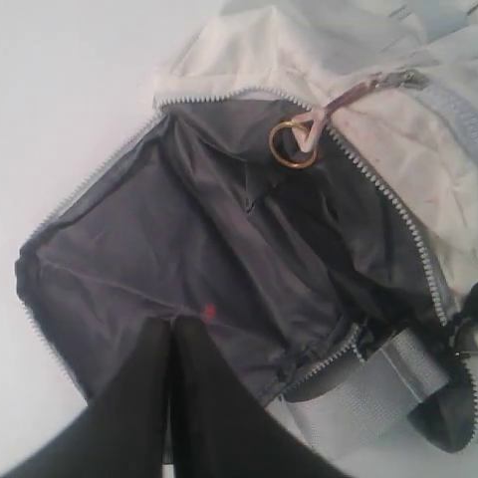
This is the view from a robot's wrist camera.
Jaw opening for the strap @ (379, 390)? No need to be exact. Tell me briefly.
The strap @ (379, 390) is approximately 5 cm in width.
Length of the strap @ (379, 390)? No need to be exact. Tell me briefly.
Along its longest axis, the strap @ (379, 390) measures 9 cm.
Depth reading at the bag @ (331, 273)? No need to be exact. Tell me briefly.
From the viewpoint of this photo, the bag @ (331, 273) is 32 cm away.
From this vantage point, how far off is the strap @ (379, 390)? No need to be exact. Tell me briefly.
The range from the camera to the strap @ (379, 390) is 29 cm.
